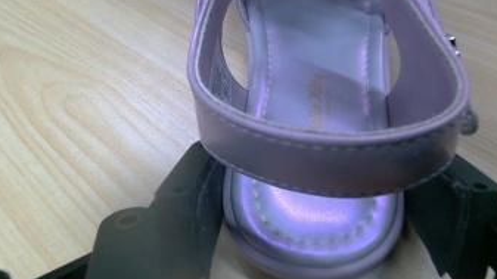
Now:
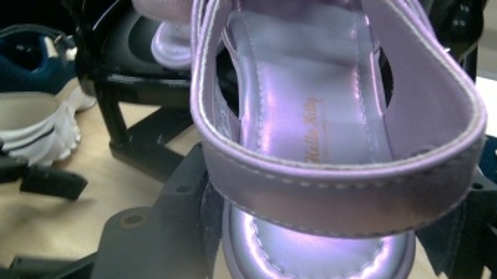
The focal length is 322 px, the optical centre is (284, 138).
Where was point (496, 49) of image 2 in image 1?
out of view
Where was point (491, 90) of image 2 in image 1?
out of view
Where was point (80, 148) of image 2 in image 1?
out of view
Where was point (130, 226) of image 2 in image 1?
on the gripper
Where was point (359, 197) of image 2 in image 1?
on the gripper
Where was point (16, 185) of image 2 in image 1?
out of view
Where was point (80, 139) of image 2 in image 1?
out of view
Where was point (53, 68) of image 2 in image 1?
out of view
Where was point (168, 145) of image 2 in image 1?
out of view
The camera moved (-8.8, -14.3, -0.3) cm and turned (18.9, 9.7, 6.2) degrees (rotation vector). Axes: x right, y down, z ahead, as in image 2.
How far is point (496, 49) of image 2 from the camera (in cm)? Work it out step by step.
Match in image 1: out of view, so can't triangulate
Depth ≈ 174.4 cm
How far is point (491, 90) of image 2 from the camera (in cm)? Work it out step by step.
Match in image 1: out of view, so can't triangulate
Depth ≈ 42.2 cm
